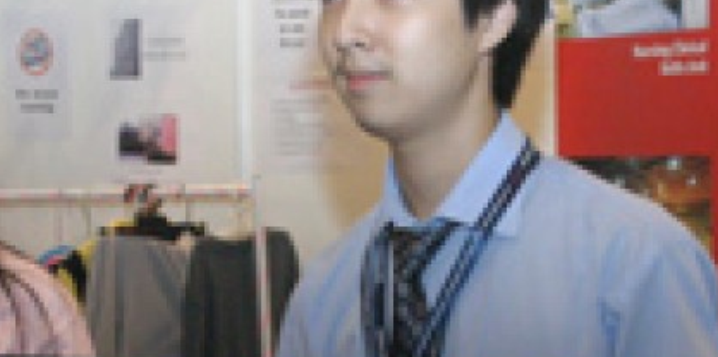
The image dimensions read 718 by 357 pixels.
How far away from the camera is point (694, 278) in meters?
1.85

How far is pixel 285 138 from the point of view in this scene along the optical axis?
427 centimetres

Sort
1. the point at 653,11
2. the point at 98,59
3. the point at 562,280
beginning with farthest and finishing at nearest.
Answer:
the point at 98,59
the point at 653,11
the point at 562,280

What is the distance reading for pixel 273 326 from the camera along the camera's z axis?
390 centimetres

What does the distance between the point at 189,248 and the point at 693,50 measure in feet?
4.77

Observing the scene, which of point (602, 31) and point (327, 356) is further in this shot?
point (602, 31)

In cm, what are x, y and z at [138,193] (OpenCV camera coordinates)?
(-65, 4, 407)

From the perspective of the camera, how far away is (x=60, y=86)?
4348mm

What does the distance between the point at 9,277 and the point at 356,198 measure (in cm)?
213

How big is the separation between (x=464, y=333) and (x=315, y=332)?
11.1 inches

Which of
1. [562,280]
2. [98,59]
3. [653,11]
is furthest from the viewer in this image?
[98,59]

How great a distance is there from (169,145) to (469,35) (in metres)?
2.38

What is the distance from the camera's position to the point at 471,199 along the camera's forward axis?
1.99 m

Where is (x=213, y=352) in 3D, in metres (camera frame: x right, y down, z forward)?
(-0.40, 0.48, 3.82)

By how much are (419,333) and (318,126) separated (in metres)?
2.34

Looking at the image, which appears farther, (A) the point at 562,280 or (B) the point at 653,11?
(B) the point at 653,11

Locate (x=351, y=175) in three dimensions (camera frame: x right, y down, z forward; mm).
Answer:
(-24, -8, 4247)

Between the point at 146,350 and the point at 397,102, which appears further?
the point at 146,350

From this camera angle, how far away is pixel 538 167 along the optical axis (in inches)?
80.2

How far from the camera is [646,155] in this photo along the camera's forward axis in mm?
3689

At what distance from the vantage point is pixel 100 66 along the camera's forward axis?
434 cm

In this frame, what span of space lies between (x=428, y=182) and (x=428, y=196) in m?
0.02

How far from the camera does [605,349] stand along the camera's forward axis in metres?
1.88
